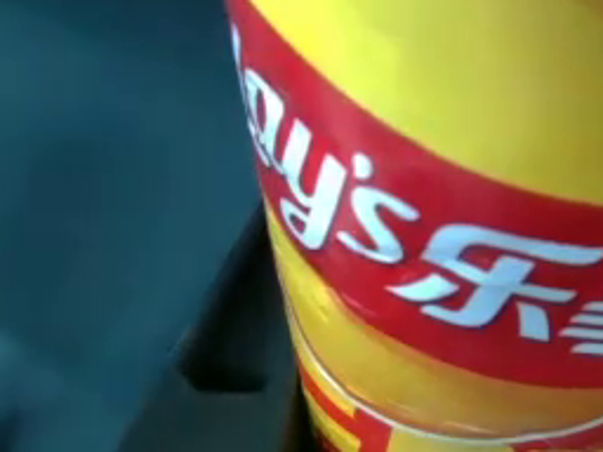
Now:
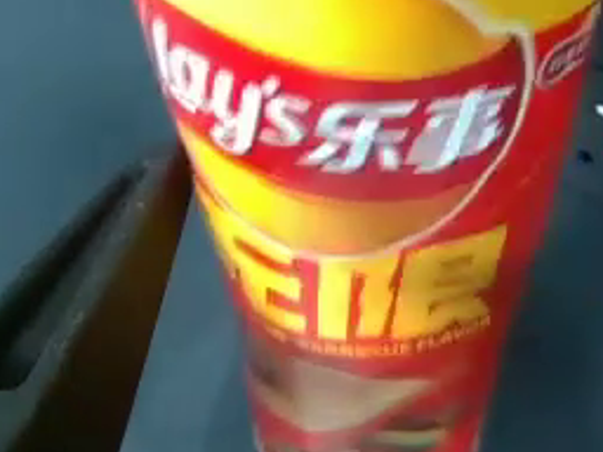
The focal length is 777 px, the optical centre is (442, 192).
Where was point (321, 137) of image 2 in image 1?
moved
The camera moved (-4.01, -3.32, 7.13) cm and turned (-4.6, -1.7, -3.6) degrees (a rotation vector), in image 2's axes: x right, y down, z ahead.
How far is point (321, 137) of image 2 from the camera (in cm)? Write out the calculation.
In image 1: it moved, so can't triangulate
Depth by eye: about 9.0 cm
